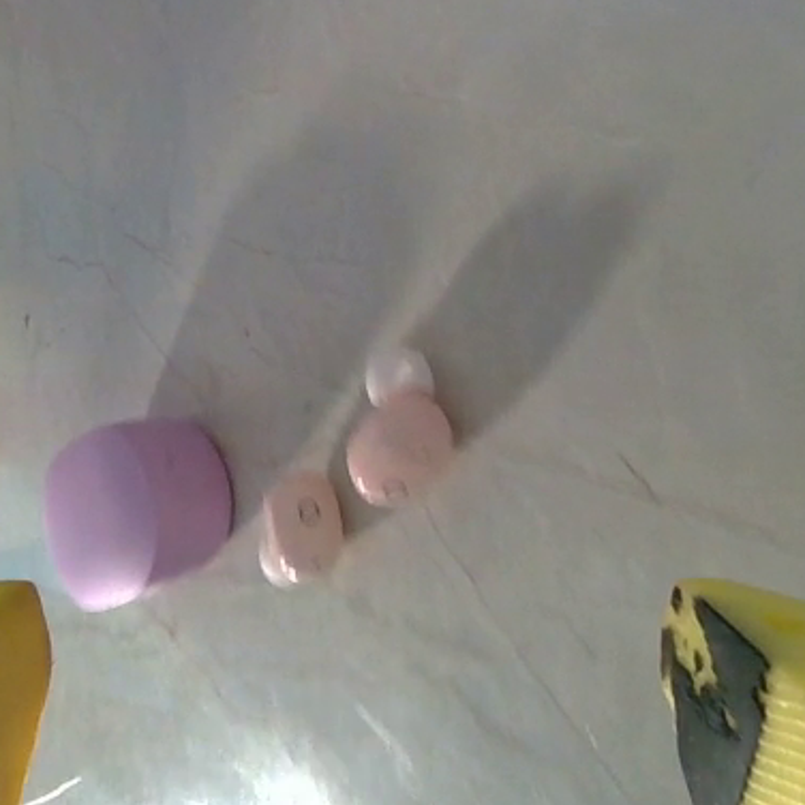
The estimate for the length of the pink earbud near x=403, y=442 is 0.027 m.
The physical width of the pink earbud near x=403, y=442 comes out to 0.016 m.
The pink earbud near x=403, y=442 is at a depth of 0.147 m.
